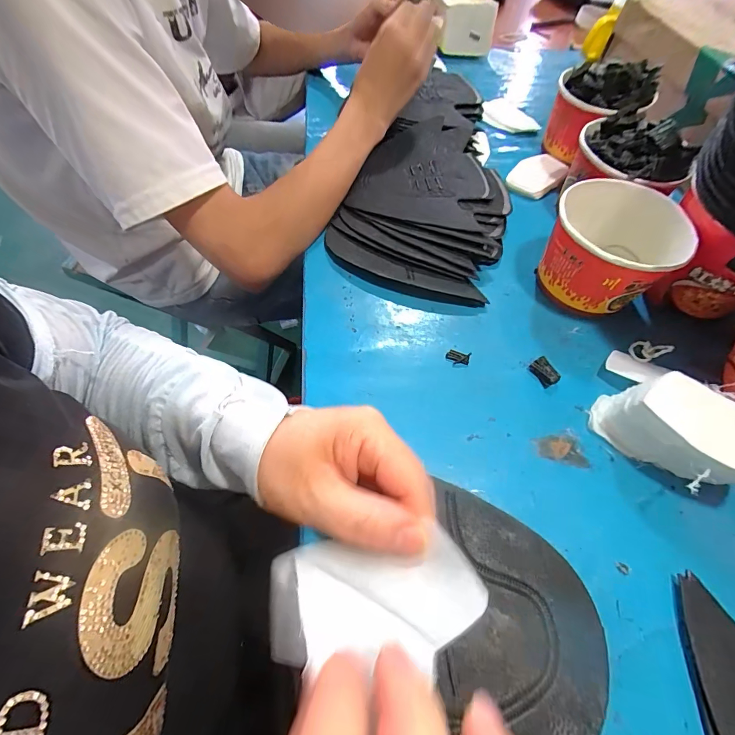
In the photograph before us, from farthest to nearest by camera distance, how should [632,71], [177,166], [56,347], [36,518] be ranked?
1. [632,71]
2. [177,166]
3. [56,347]
4. [36,518]

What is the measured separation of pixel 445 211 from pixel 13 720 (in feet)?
1.512

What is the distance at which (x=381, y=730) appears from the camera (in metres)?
0.100

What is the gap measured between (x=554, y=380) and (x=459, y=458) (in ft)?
0.396

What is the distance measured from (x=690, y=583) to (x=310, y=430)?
0.979 feet

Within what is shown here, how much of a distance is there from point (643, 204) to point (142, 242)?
1.938ft

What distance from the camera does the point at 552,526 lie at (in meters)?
0.291

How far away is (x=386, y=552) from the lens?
0.559 feet

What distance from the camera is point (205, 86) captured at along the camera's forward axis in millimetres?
426

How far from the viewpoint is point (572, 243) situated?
1.137 feet

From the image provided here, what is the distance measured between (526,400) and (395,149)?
36.2 cm

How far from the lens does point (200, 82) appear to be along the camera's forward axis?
0.418m

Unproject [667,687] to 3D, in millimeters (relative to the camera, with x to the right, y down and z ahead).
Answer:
(191, 204, 241)

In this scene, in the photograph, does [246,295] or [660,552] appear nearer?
[660,552]

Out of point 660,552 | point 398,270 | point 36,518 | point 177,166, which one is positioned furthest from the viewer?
point 398,270

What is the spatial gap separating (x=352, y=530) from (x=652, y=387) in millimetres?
268

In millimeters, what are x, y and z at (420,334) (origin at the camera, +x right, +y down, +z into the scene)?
(53, -33, 373)

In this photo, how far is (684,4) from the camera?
2.071 ft

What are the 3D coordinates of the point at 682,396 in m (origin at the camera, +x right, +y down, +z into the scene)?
(0.241, 0.022, 0.288)

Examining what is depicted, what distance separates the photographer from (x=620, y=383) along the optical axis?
0.346 metres

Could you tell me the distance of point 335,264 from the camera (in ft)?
1.344

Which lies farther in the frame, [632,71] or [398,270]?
[632,71]

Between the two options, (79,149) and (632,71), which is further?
(632,71)
